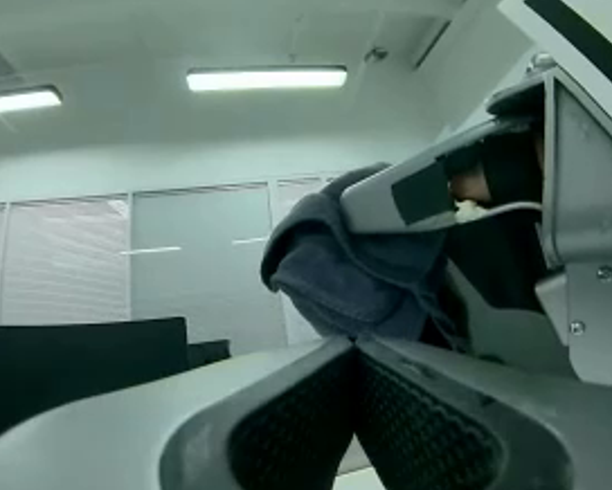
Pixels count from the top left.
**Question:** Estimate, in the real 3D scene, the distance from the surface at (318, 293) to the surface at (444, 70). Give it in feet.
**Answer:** ~11.8 feet.

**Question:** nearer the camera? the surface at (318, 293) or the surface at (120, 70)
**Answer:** The surface at (318, 293).

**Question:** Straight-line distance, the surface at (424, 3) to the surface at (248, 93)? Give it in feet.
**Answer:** ~6.0 feet.

